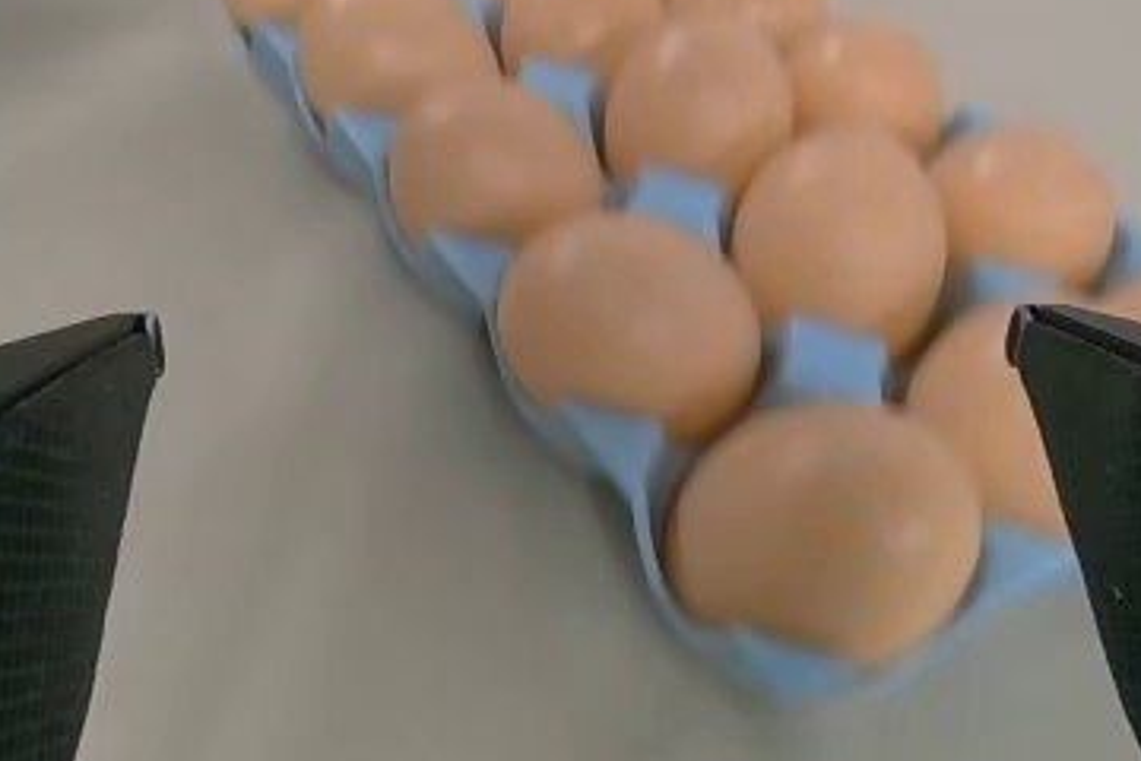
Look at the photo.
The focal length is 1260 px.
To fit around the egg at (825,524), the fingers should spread 4.4 centimeters.
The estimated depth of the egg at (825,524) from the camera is 17.8 centimeters.
